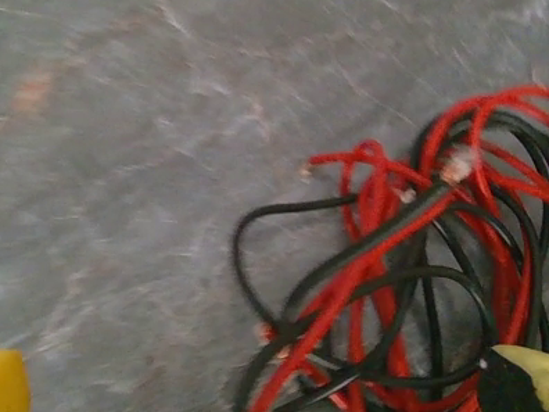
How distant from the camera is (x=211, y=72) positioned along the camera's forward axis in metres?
0.20

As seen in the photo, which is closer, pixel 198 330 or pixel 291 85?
pixel 198 330

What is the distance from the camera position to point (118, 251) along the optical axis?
0.608 ft

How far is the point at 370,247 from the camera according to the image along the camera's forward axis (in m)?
0.14

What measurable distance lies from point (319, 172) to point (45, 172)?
98 mm

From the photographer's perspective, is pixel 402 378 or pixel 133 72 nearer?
pixel 402 378

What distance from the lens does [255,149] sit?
0.20 meters

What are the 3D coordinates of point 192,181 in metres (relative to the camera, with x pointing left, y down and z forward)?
(0.030, -0.009, 0.193)

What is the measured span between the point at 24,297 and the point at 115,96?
7.8 centimetres

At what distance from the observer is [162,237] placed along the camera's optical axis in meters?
0.19

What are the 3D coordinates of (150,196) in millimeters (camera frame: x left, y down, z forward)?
(44, -3, 190)

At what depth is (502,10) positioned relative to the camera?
0.22m

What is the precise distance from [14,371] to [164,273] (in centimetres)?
9.3

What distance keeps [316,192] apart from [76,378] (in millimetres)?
101

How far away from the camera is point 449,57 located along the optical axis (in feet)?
0.70

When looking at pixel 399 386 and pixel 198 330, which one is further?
pixel 198 330

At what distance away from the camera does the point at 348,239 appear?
19.3 centimetres

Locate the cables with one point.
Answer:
(424, 285)
